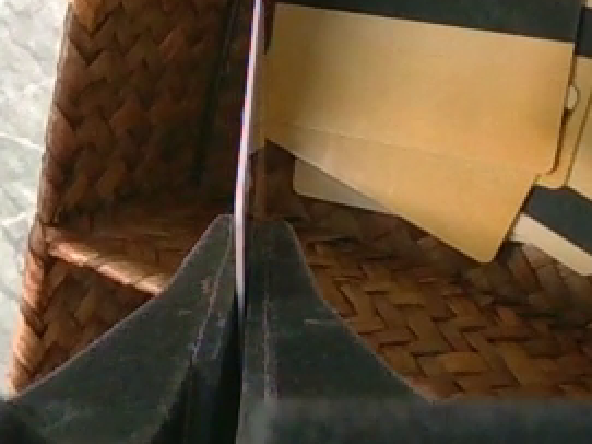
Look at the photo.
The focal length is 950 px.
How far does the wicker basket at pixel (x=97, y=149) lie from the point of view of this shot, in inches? 9.6
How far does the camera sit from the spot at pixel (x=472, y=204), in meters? 0.260
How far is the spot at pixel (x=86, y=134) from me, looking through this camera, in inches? 9.3
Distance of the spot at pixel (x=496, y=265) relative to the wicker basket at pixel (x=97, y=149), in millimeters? 113
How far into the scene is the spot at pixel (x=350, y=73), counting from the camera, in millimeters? 267
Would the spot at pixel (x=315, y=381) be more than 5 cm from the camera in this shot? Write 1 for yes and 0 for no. 1
